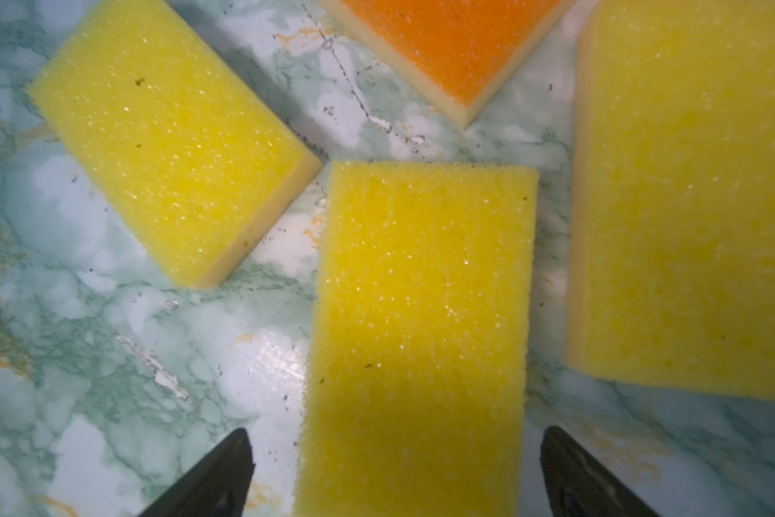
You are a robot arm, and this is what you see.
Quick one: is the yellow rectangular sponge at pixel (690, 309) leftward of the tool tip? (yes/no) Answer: No
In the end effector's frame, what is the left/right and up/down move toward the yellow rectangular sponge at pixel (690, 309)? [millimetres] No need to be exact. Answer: right: 89, up: 38
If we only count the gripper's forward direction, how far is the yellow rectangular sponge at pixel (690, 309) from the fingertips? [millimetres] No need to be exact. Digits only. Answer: 14
